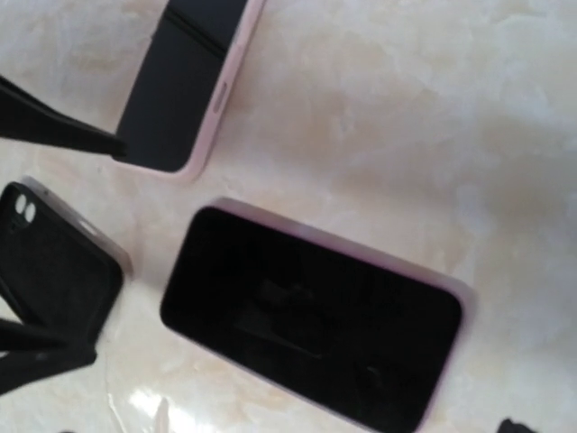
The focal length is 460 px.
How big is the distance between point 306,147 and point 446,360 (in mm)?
125

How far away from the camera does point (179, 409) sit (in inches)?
9.27

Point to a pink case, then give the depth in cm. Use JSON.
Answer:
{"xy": [190, 81], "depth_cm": 26.7}

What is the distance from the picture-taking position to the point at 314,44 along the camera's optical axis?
252mm

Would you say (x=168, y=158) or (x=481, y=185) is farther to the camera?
(x=168, y=158)

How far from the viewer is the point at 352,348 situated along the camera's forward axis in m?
0.199

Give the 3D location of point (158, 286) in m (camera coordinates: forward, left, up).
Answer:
(0.258, 0.072, -0.040)

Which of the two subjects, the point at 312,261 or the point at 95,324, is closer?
the point at 312,261

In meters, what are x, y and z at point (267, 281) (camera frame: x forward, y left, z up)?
(0.223, 0.008, -0.032)

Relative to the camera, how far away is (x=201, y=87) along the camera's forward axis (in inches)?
10.30

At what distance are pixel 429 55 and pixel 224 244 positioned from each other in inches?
5.65

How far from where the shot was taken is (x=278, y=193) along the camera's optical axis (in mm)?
240

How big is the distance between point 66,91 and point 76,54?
3.4 cm

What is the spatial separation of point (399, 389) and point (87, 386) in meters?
0.193

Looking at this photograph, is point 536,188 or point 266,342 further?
point 266,342

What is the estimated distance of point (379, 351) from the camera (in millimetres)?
194

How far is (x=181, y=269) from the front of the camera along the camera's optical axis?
0.243 m

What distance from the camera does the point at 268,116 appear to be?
0.253 m
